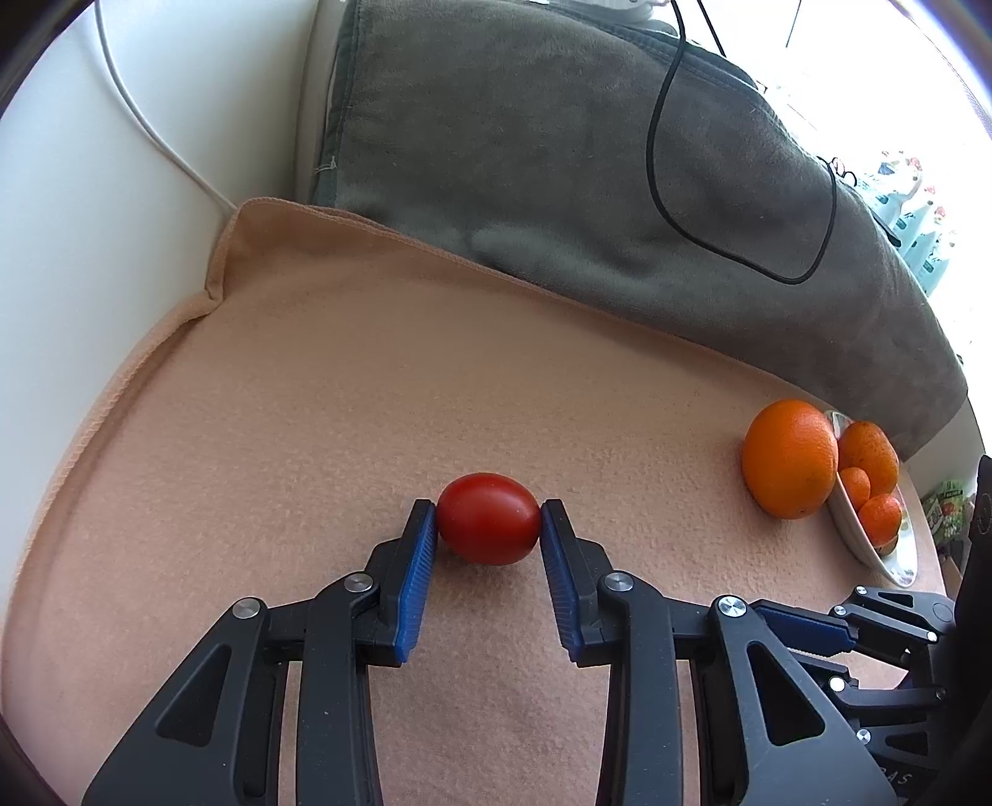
> Which is the far one, the beige cloth or the grey cushion? Reply in plain English.
My answer is the grey cushion.
> To grasp the red tomato, what opening width is needed? Report lengths in centimeters. Reply in plain English.
Somewhere near 3.2 centimeters.
> what's the real distance the grey cushion at (557,155) to the beige cloth at (279,385)
Report lengths in centimeters. Reply in plain English.
Around 19.2 centimeters.
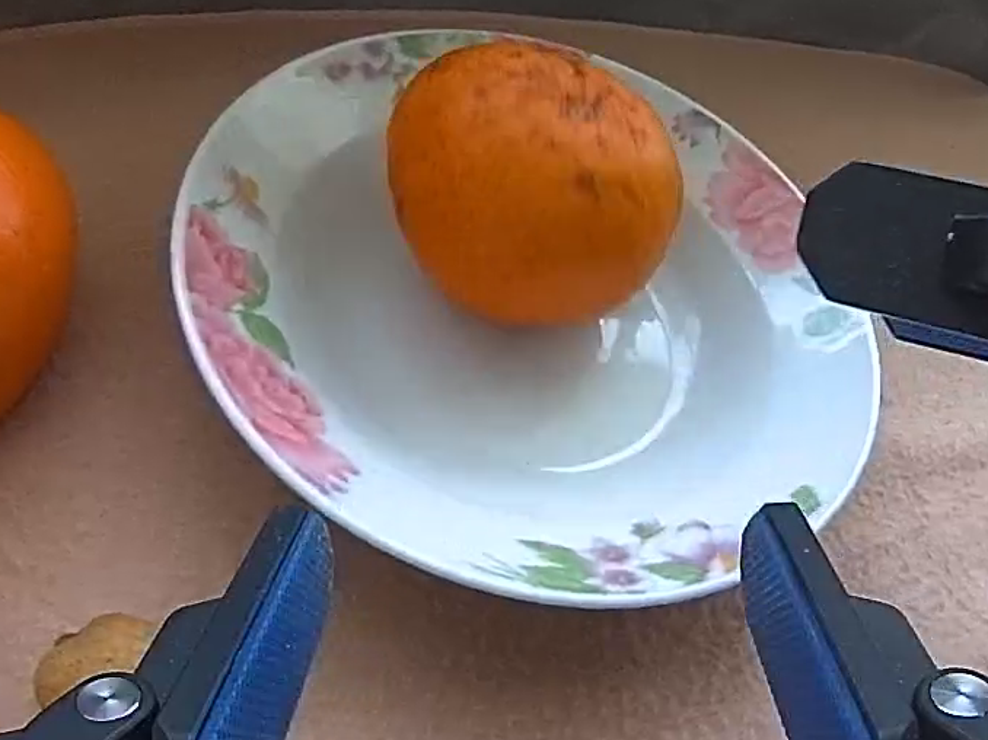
> Which is the far one, the speckled orange or the flowered bowl? Reply in plain English.
My answer is the speckled orange.
> To grasp the speckled orange, what opening width is needed? Report lengths in centimeters. Reply in plain English.
Somewhere near 7.4 centimeters.
> what's the real distance the speckled orange at (532,179) to the flowered bowl at (325,475)
Report lengths in centimeters. Reply in plain English.
Around 8.1 centimeters.
